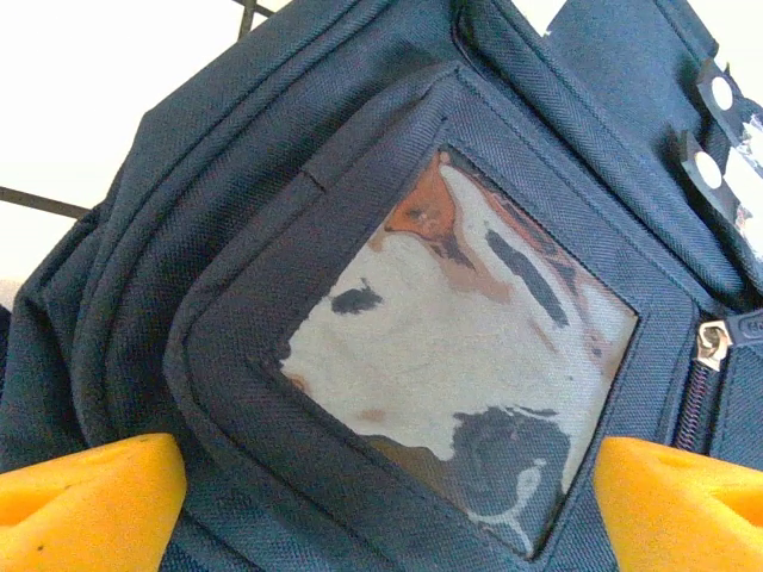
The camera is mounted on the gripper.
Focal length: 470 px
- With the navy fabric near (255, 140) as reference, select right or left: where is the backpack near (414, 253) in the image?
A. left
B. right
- B.
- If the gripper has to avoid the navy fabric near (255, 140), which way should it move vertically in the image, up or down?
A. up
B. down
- B.
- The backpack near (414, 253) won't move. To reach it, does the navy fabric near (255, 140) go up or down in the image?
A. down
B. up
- A.
